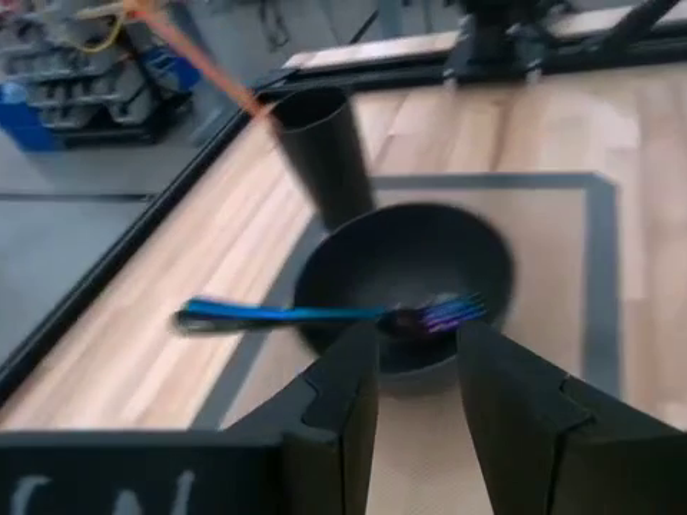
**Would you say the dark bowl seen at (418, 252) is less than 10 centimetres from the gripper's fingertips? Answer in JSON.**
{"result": false}

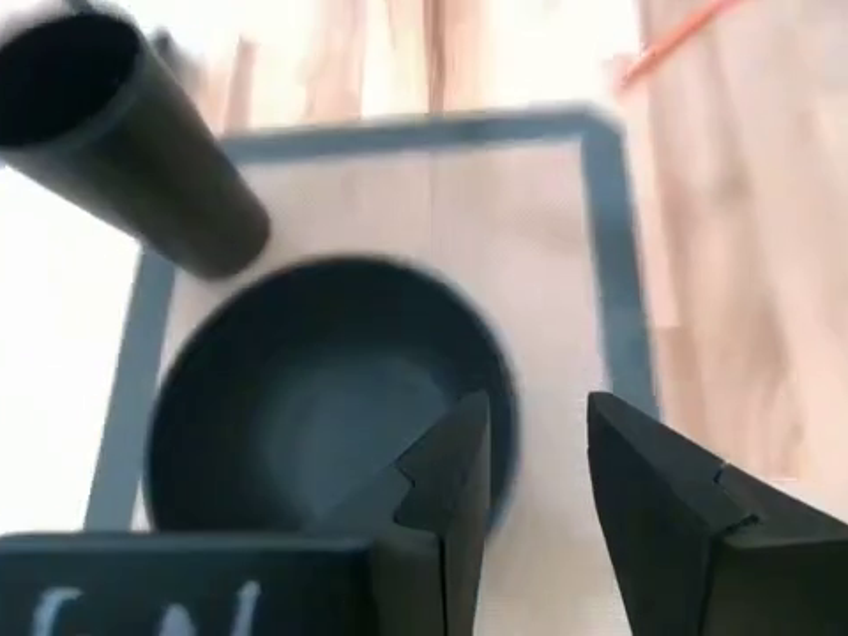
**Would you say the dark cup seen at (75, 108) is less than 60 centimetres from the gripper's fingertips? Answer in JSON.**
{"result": true}

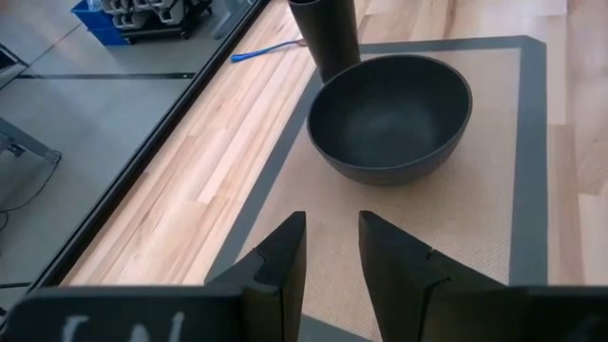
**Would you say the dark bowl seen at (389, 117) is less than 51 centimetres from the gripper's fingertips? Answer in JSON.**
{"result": true}

